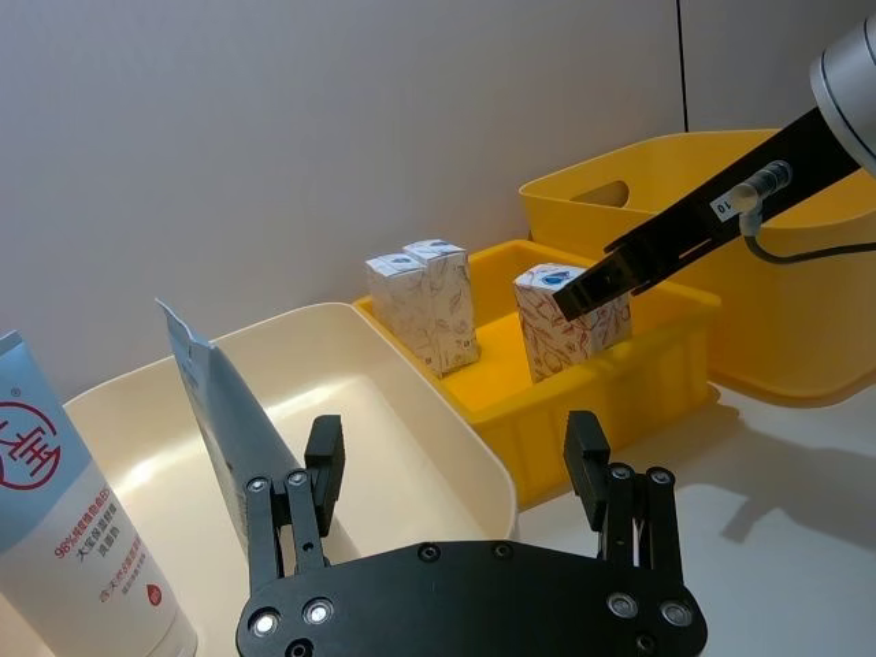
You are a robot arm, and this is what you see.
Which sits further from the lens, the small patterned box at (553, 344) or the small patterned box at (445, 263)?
The small patterned box at (445, 263).
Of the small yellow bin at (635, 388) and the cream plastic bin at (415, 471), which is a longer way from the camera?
The cream plastic bin.
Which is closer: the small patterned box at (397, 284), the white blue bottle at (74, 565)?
The white blue bottle.
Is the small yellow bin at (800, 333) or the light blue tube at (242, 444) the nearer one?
The light blue tube.
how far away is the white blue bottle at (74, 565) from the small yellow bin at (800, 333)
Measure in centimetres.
37.3 centimeters.
